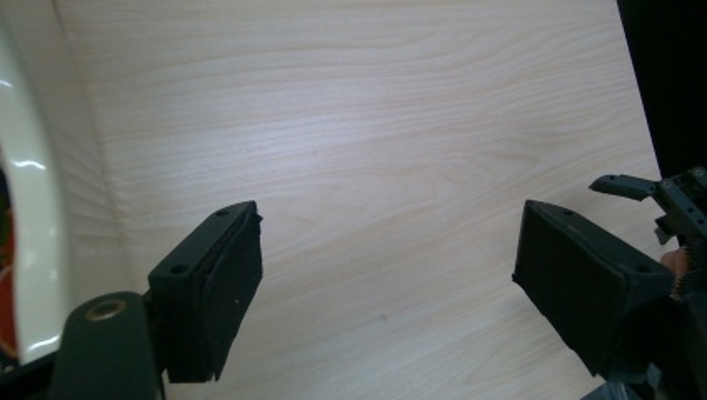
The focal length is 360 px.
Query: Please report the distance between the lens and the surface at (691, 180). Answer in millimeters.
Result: Roughly 277 mm from the viewpoint.
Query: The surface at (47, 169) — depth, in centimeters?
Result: 10 cm or so.
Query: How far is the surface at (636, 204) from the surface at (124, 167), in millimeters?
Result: 508 mm
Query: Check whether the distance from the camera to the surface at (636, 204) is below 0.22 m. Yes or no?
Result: no
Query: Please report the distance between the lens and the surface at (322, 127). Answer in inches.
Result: Somewhere near 11 in.
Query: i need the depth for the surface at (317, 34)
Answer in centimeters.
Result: 28 cm, roughly.
